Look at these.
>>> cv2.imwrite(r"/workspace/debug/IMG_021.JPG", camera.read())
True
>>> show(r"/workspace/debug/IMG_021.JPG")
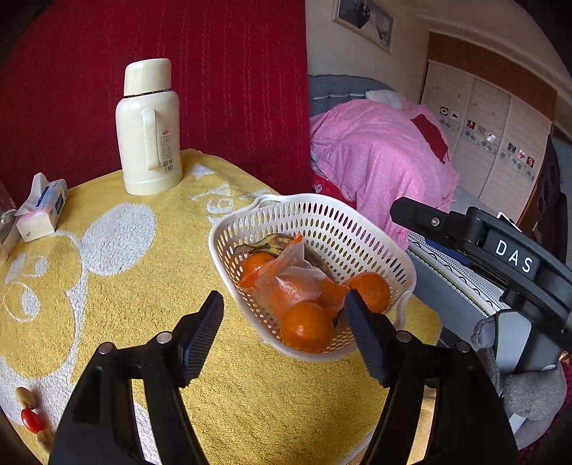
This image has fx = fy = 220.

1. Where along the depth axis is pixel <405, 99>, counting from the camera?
I'd say 1.711 meters.
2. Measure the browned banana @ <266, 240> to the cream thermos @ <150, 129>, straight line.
0.240 meters or so.
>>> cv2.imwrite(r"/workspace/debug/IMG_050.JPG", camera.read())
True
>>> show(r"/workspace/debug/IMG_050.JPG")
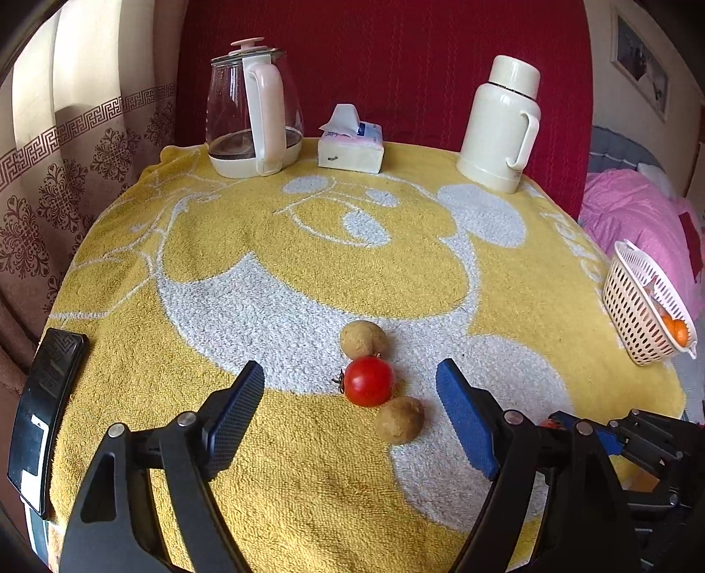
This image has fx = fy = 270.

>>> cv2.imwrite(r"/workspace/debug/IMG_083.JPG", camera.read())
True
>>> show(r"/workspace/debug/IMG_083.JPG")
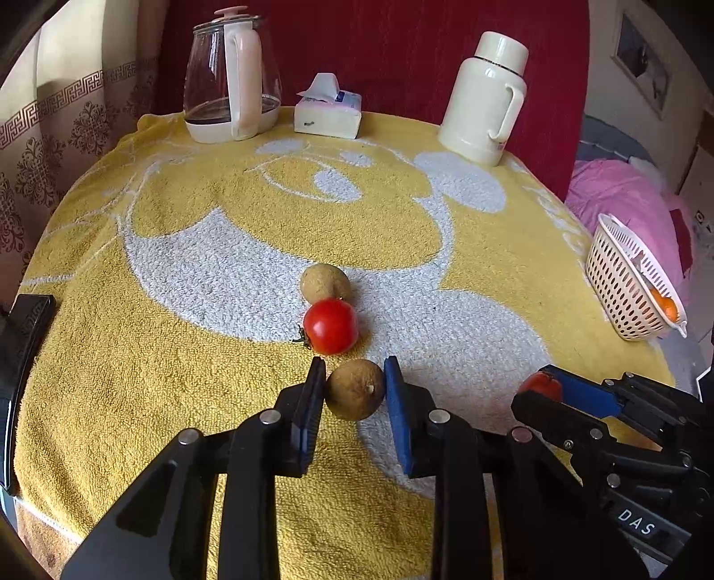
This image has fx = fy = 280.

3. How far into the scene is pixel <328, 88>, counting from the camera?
Somewhere near 0.344 meters.
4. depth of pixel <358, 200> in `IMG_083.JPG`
0.244 meters or so.
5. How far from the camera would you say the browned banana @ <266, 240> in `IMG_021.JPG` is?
0.231 meters.
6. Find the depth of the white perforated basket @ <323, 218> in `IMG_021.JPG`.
Around 0.266 meters.
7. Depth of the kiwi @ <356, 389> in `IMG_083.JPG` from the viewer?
Estimated at 0.111 meters.
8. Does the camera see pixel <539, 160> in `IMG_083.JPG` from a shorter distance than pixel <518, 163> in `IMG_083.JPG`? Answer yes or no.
No
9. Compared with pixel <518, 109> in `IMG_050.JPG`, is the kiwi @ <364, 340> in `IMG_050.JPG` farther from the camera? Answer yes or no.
No
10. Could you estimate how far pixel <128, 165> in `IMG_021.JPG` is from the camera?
About 0.300 meters from the camera.
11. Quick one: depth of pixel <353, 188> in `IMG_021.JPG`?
Its depth is about 1.090 meters.
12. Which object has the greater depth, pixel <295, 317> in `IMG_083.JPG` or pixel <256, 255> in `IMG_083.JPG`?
I think pixel <256, 255> in `IMG_083.JPG`.
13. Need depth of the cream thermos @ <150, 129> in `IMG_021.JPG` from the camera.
It's 0.250 meters away.
